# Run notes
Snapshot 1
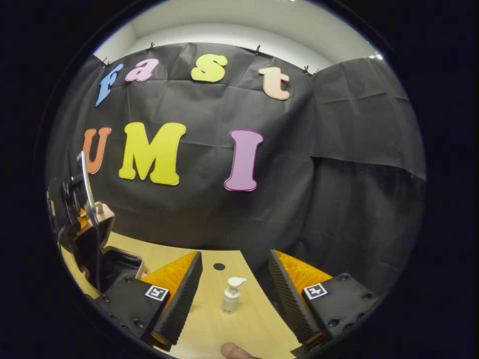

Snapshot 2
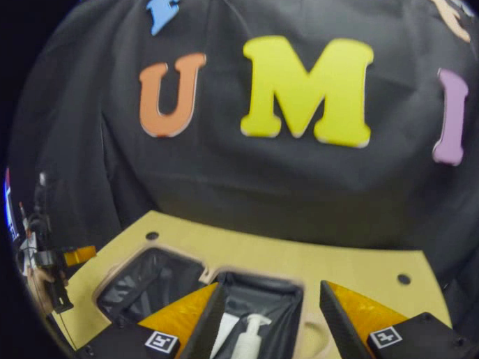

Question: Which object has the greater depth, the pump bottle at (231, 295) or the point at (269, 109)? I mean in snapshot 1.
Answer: point at (269, 109)

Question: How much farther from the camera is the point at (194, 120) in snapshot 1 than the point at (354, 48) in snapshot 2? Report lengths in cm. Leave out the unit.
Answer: 26.6

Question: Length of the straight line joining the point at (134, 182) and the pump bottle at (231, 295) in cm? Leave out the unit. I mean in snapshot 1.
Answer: 71.6

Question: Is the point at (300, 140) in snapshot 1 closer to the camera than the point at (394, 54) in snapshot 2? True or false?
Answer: false

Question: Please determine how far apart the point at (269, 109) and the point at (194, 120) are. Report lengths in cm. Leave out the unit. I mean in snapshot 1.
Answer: 41.4

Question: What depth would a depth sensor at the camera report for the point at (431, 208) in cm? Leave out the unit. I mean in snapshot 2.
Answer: 55.8

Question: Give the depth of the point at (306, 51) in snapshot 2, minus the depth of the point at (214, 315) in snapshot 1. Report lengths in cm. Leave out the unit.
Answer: 16.9

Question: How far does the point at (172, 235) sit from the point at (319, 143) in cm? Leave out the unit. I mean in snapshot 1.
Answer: 104.5

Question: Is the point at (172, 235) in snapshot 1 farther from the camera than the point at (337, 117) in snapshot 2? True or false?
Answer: true

